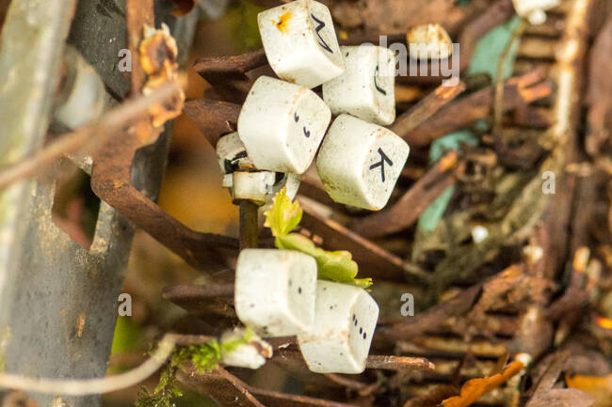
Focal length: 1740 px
how wide the white typewriter key at (360, 163) is? Answer: 0.014 meters
Where along the depth axis is the white typewriter key at (360, 163), counting from the camera? Answer: 0.263 meters
